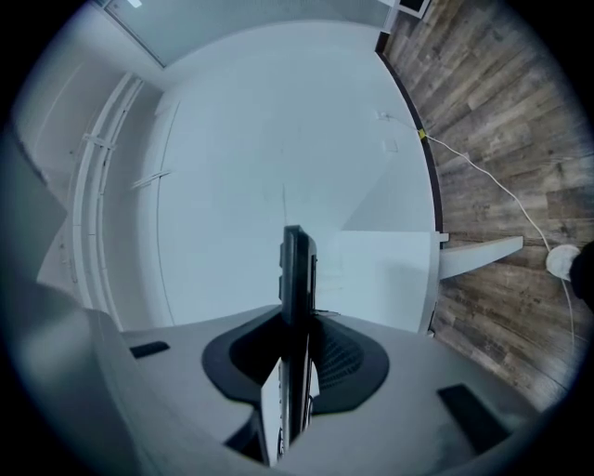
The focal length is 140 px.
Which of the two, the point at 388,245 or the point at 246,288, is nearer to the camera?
the point at 388,245

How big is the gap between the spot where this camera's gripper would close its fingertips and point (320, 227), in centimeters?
73.5

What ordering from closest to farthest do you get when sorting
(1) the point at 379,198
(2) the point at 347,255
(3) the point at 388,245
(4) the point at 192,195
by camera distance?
(3) the point at 388,245, (2) the point at 347,255, (1) the point at 379,198, (4) the point at 192,195

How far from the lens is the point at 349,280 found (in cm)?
67.0

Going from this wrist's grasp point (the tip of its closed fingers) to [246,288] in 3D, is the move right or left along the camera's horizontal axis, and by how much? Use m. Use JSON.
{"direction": "left", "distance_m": 0.335}

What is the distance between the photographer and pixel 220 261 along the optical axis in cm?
88.1

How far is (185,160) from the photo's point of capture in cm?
89.5

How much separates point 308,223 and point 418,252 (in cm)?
62.1

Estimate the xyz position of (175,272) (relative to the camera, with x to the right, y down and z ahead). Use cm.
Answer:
(-100.6, 30.4, 92.3)

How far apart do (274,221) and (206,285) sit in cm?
70.2

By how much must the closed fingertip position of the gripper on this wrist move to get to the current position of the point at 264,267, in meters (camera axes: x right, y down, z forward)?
(-0.205, 0.143, 0.749)

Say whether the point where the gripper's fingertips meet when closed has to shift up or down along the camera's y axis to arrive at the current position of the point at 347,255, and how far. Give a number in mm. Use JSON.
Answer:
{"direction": "down", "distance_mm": 46}

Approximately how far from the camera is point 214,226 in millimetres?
878

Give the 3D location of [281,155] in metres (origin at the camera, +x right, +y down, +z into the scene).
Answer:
(-0.104, -0.517, 0.829)

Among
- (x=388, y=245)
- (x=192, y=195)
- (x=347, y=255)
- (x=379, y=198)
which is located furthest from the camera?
(x=192, y=195)

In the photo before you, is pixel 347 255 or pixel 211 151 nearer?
pixel 347 255

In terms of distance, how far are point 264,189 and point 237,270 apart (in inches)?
21.86

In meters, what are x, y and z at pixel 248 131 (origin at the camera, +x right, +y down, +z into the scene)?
(-0.357, -0.753, 0.844)

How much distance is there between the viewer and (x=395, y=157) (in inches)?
30.39

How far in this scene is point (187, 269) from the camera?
0.909 m

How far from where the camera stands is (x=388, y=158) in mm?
776

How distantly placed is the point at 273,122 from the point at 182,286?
4.755 ft

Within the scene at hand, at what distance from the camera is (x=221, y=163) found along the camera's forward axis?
865 millimetres

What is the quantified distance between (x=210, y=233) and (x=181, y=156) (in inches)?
30.25

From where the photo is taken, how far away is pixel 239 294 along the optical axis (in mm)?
876

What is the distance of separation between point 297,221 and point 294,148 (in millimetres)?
483

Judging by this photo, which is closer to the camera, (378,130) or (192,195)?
(378,130)
